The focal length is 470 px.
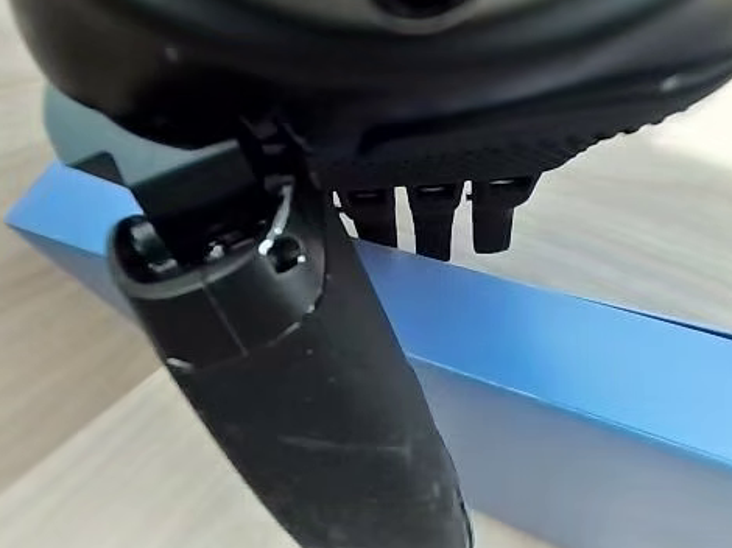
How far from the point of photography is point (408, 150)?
6.6cm

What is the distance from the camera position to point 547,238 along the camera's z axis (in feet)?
0.80

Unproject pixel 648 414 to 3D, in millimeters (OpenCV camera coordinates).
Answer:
(58, 29, 94)

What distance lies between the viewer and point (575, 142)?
0.07 metres

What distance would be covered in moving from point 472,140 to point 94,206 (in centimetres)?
12.5

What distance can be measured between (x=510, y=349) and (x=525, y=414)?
0.02 m

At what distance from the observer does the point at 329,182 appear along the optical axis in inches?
2.74

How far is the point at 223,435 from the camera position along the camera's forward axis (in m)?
0.07

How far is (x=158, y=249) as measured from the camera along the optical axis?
0.210ft

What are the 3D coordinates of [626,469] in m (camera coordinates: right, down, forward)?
(0.064, 0.048, 0.112)

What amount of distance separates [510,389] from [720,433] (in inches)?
1.62

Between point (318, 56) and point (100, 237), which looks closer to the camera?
point (318, 56)

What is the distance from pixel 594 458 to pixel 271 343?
9.4cm

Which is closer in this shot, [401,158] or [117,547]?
[401,158]

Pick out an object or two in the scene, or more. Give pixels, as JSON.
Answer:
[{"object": "blue folder", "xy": [628, 424]}]

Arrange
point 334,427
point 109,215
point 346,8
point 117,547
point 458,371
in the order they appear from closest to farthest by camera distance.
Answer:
point 346,8 → point 334,427 → point 458,371 → point 109,215 → point 117,547

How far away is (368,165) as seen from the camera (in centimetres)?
6.9

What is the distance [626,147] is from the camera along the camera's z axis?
0.21 meters
